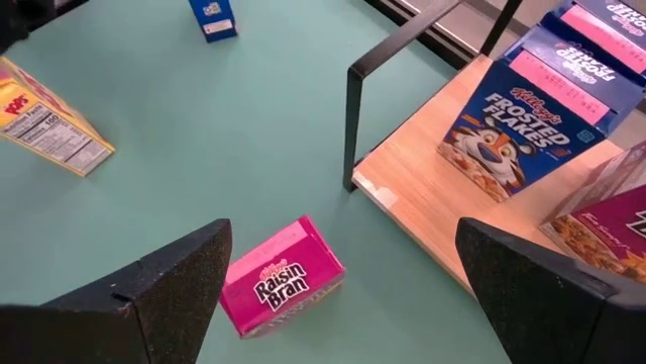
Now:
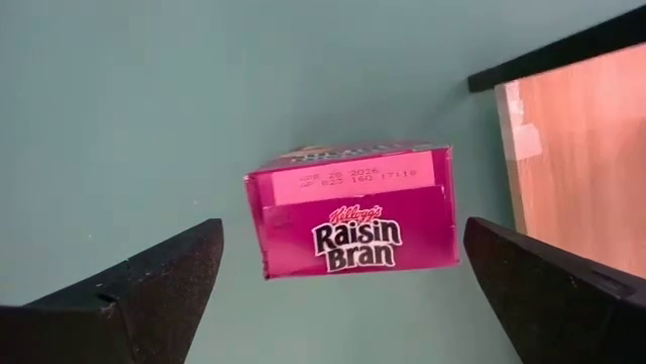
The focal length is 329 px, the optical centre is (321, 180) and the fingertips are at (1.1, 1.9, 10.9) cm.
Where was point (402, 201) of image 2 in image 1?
[294, 251]
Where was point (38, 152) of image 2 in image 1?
out of view
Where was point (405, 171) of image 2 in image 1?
[289, 235]
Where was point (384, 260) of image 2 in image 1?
[301, 287]
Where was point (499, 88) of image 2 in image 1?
[353, 179]
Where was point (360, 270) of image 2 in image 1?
[291, 302]
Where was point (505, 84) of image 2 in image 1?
[353, 176]
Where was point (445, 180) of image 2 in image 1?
[313, 230]
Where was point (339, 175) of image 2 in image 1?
[257, 254]
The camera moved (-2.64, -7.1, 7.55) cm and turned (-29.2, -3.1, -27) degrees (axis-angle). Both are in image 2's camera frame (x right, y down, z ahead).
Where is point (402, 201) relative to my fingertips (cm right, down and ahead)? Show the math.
Match in image 1: (294, 251)
Lens distortion: small
With the camera's turn undone = (294, 251) rotated by (29.2, 3.1, 27) degrees = (321, 69)
Shift in y = 69 − 201 = -132 px
Pixels from centre = 69 − 180 = -111 px
Depth = (focal length × move down − pixels from centre × move ahead) / shift = (329 × (-7.1) − (-111) × 7.55) / (-132) = (-2335.9 − (-838.05)) / (-132) = -1497.85 / (-132) = 11.3 cm
Right of the camera = (x − centre x) × depth / focal length = (402 − 321) × 11.3 / 329 = 2.8 cm
Down from the camera = (y − centre y) × depth / focal length = (201 − 180) × 11.3 / 329 = 0.7 cm
Offset = (right, down, depth) − fingertips = (2.8, 0.7, 11.3) − (1.1, 1.9, 10.9) = (1.7, -1.2, 0.4) cm
Is that point where the fingertips would close? maybe
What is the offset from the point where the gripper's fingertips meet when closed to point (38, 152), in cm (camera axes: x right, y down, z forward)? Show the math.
Match in image 1: out of view, so can't triangulate
Depth ≈ 24.3 cm
Right of the camera ≈ -21.1 cm
Down from the camera ≈ -2.1 cm
Offset = (right, down, depth) − fingertips = (-21.1, -2.1, 24.3) − (1.1, 1.9, 10.9) = (-22.2, -4.0, 13.4) cm
Is that point where the fingertips would close? no
